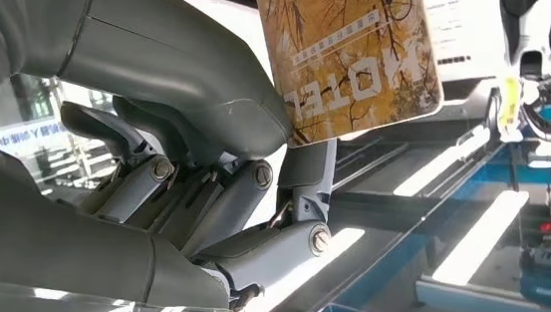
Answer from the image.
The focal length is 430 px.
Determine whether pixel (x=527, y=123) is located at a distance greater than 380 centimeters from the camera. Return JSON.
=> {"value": false}
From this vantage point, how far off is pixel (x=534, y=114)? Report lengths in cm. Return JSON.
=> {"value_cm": 182.6}
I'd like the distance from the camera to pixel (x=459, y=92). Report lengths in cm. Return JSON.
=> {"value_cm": 774.4}
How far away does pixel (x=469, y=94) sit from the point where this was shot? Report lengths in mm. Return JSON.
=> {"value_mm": 7624}
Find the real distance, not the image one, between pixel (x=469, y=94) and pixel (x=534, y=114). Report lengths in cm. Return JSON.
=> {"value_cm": 634.0}
